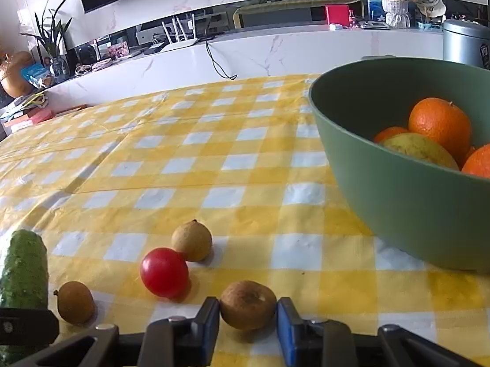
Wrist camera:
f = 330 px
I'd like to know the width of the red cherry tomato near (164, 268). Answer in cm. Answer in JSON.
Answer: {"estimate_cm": 2.9}
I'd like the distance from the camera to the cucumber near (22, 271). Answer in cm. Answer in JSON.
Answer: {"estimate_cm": 16.1}
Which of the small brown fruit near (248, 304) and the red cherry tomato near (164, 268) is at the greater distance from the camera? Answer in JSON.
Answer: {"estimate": "red cherry tomato"}
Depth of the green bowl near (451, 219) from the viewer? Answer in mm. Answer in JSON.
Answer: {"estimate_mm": 124}
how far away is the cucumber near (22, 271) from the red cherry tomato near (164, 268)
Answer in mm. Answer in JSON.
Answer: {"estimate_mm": 88}
